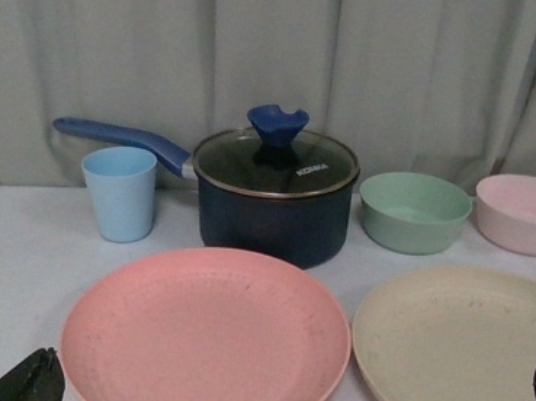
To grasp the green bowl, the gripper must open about 11.2 cm.
